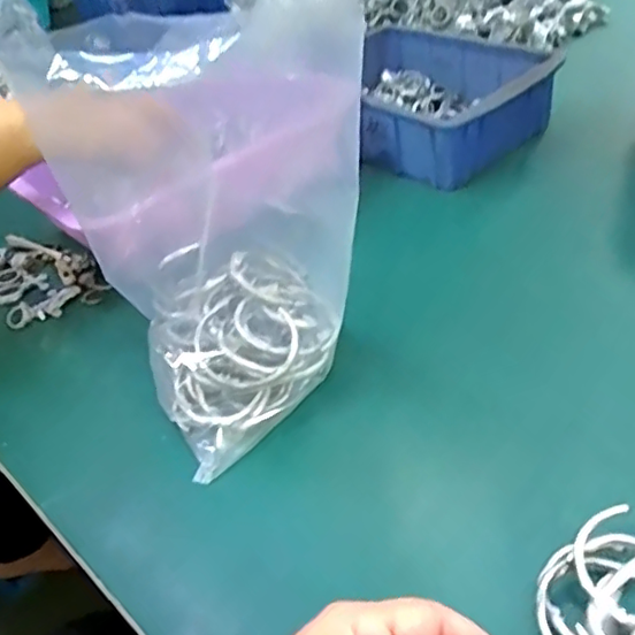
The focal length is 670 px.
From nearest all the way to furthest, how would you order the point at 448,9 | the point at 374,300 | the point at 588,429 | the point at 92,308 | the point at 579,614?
the point at 579,614 → the point at 588,429 → the point at 374,300 → the point at 92,308 → the point at 448,9

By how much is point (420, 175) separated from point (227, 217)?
191mm

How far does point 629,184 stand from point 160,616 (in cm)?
50.1

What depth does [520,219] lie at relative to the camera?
560mm

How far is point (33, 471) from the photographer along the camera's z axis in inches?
16.81

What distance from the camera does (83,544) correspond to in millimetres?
374

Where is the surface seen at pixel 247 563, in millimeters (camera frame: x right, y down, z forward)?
(-38, 134, 363)

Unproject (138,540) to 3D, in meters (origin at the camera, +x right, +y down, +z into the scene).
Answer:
(-0.100, 0.125, 0.373)

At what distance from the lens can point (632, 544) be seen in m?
0.32

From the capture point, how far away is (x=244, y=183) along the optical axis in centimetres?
55.6

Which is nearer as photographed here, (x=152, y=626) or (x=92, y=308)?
(x=152, y=626)

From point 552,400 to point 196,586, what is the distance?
230 millimetres

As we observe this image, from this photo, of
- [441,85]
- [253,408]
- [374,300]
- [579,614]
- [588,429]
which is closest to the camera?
[579,614]

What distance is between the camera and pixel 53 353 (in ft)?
1.70

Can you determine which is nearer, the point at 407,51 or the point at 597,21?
the point at 407,51

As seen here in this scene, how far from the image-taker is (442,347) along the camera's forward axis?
17.41 inches

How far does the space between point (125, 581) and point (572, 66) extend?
0.73 metres

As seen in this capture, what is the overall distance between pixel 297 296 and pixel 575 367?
0.607 feet

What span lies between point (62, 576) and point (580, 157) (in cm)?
107.3

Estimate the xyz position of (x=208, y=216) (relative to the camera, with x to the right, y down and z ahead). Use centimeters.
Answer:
(-8.7, -8.1, 53.3)

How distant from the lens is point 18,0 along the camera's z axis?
114.1 centimetres

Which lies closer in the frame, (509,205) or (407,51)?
(509,205)

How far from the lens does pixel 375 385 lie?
0.43 m
